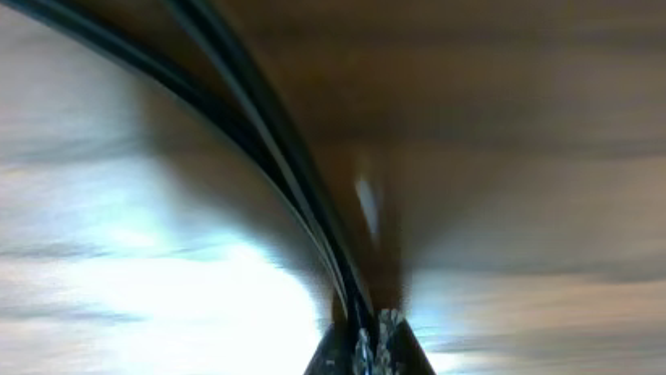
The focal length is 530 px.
Question: how far away is the spot at pixel (335, 128) from the camera in this shot
Give it in centimetres.
Answer: 7.8 centimeters

Question: What distance separates the spot at pixel (392, 248) from the camera, in centimetres?
Answer: 8.9 centimeters

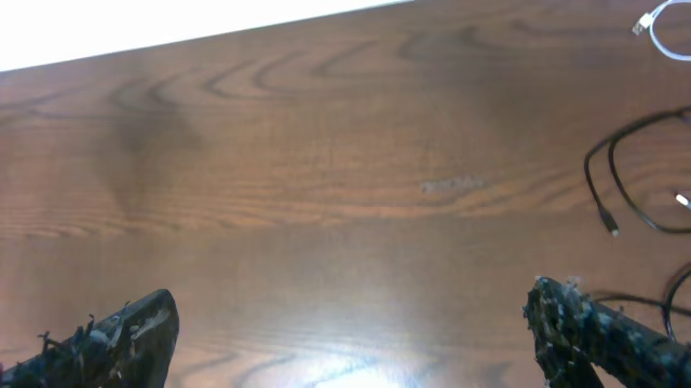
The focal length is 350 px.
Question: how far away is the spot at pixel (394, 224) from the camera in this shot
Give it in centimetres.
Answer: 48.4 centimeters

Question: What distance separates the spot at pixel (595, 71) from the camera, in centimetres?
Answer: 47.3 centimeters

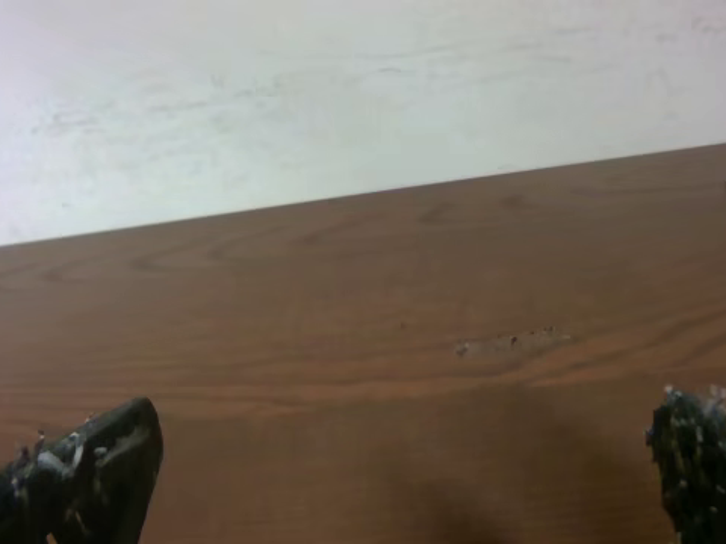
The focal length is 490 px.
Question: how far away is the spot at pixel (360, 514) from the camera in this shot
Give it in centimetres.
Answer: 26.2 centimeters

Question: What distance separates the spot at pixel (136, 241) from the camera, in centimetres?
Answer: 63.5 centimeters

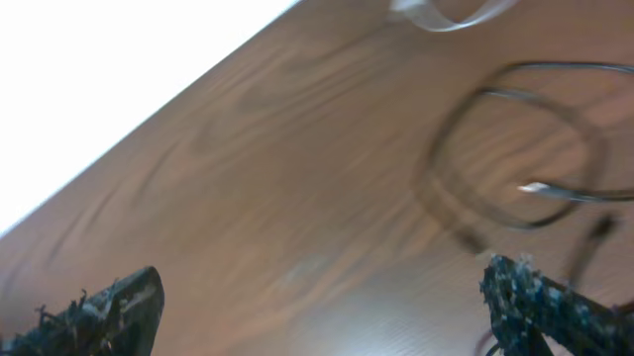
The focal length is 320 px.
Question: how far away is the spot at pixel (242, 225) from the camera in this shot
Give it in centimetres.
Answer: 42.1 centimeters

Question: What distance separates the spot at pixel (565, 255) from the camera, in centimetres?
Answer: 30.9 centimeters

